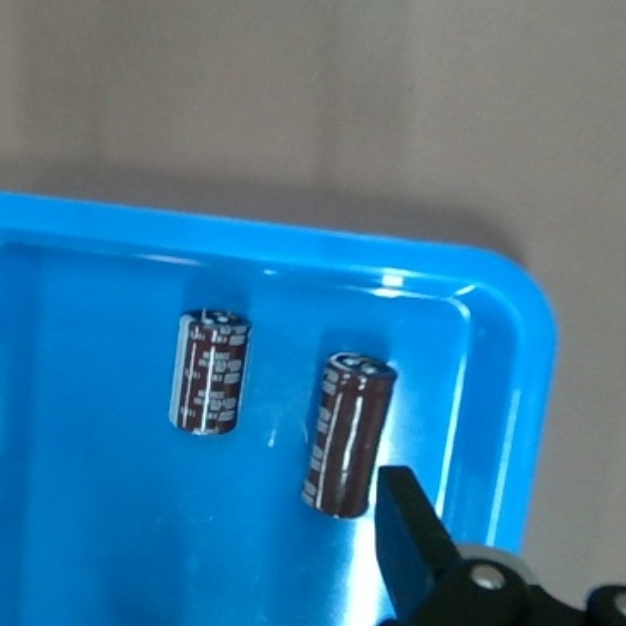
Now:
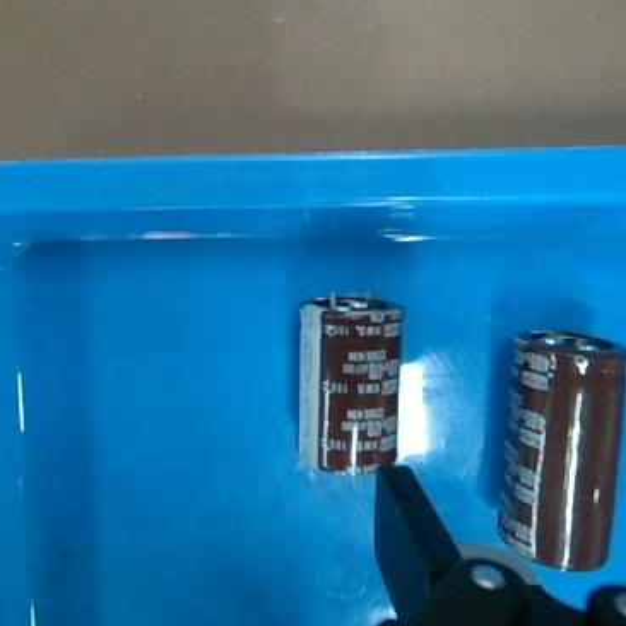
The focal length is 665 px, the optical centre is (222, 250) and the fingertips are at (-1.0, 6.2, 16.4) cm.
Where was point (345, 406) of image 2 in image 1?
[197, 387]
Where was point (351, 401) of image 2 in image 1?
[201, 384]
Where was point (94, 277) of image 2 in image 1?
[49, 272]
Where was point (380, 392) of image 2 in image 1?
[223, 381]
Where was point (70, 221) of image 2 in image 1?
[33, 236]
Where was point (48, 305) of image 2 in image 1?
[14, 288]
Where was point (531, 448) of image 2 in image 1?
[321, 433]
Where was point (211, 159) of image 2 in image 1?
[128, 209]
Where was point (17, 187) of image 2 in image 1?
out of view
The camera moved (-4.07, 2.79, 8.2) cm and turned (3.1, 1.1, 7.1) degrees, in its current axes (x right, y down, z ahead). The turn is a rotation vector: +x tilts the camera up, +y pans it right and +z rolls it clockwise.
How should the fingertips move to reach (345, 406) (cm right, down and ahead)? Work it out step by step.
Same point in image 1: (197, 387)
Lens distortion: small
Corrected for the turn = (197, 387) rotated by (-3.1, -1.1, -7.1) degrees = (203, 428)
Shift in x = 203 − 345 = -142 px
Pixels from centre = 203 − 222 = -19 px
Depth = (focal length × move right − pixels from centre × move ahead) / shift = (665 × (-4.07) − (-19) × 8.2) / (-142) = (-2706.55 − (-155.8)) / (-142) = -2550.75 / (-142) = 18.0 cm
Right of the camera = (x − centre x) × depth / focal length = (345 − 222) × 18.0 / 665 = 3.3 cm
Down from the camera = (y − centre y) × depth / focal length = (406 − 250) × 18.0 / 665 = 4.2 cm
From the fingertips = (right, down, depth) − fingertips = (3.3, 4.2, 18.0) − (-1.0, 6.2, 16.4) = (4.3, -2.0, 1.6) cm
Between the fingers? no
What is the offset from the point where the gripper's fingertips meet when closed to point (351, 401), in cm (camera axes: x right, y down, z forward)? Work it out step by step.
Same point in image 1: (201, 384)
Lens distortion: small
Corrected for the turn = (201, 384) rotated by (-3.1, -1.1, -7.1) degrees = (207, 424)
Shift in x = 207 − 351 = -144 px
Pixels from centre = 207 − 222 = -15 px
Depth = (focal length × move right − pixels from centre × move ahead) / shift = (665 × (-4.07) − (-15) × 8.2) / (-144) = (-2706.55 − (-123)) / (-144) = -2583.55 / (-144) = 17.9 cm
Right of the camera = (x − centre x) × depth / focal length = (351 − 222) × 17.9 / 665 = 3.5 cm
Down from the camera = (y − centre y) × depth / focal length = (401 − 250) × 17.9 / 665 = 4.1 cm
From the fingertips = (right, down, depth) − fingertips = (3.5, 4.1, 17.9) − (-1.0, 6.2, 16.4) = (4.5, -2.1, 1.5) cm
Between the fingers? no
